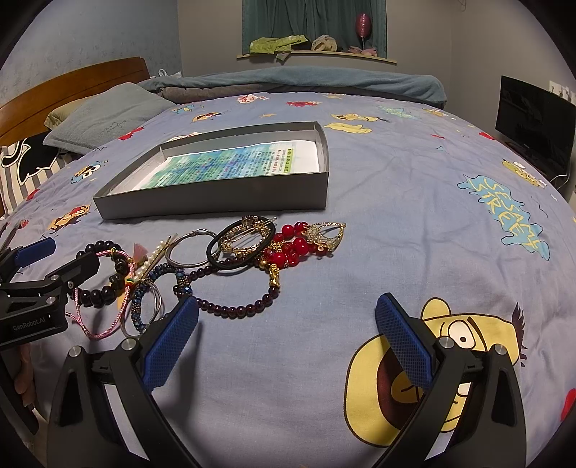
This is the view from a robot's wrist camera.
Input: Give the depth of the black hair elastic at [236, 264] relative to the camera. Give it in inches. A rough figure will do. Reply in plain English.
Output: Roughly 6 inches.
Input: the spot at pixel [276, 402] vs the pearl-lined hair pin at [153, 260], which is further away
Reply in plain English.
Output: It would be the pearl-lined hair pin at [153, 260].
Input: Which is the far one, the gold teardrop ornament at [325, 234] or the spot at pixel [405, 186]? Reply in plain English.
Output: The farther one is the spot at pixel [405, 186].
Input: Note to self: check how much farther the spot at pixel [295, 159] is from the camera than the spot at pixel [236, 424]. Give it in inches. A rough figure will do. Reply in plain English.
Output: Just about 8 inches.
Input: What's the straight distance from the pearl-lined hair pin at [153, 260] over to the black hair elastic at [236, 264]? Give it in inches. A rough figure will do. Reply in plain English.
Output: Straight line: 3 inches.
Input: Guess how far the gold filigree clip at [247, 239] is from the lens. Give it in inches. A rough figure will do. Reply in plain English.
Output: Looks like 7 inches.
